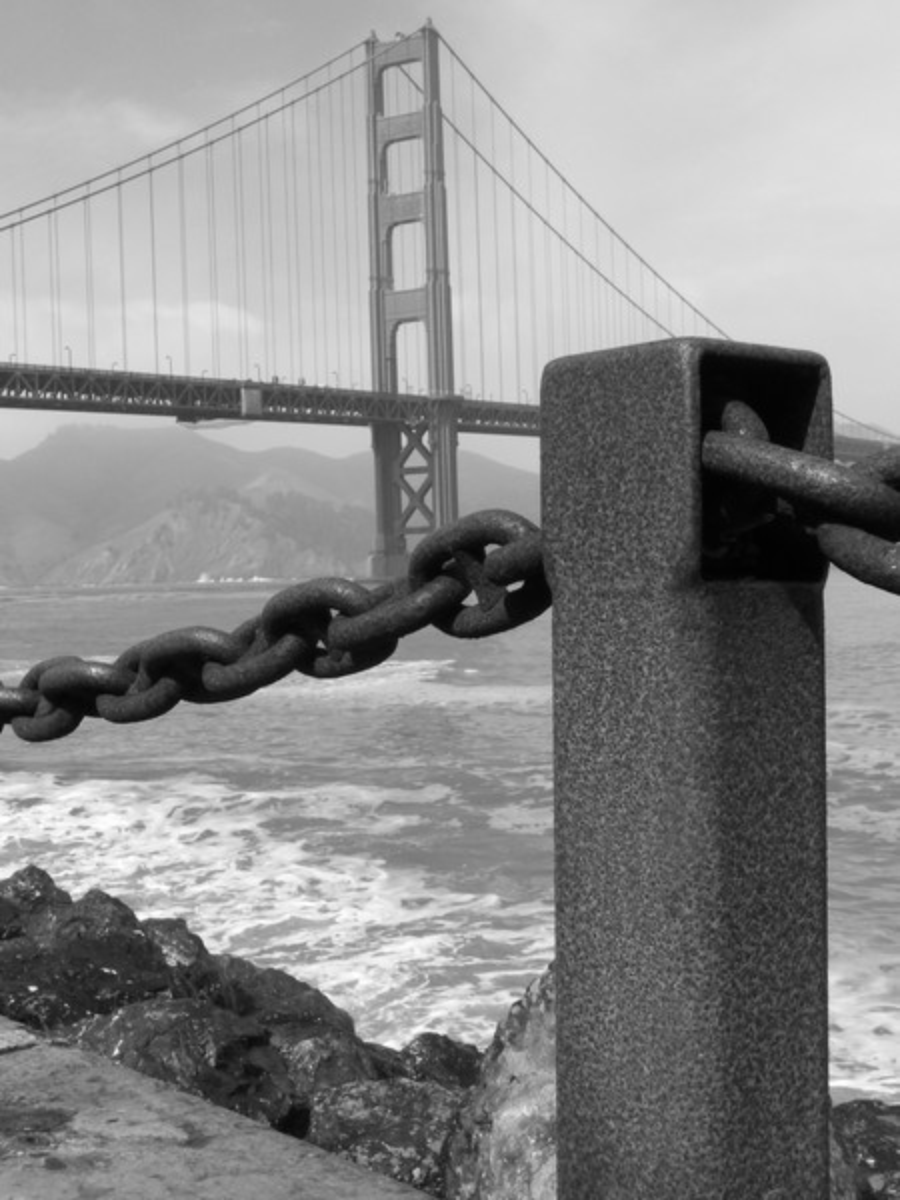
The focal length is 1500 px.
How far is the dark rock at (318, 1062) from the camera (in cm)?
285.7
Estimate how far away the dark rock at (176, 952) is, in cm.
386.4
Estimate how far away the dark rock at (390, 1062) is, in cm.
304.9
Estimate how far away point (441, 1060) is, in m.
3.252
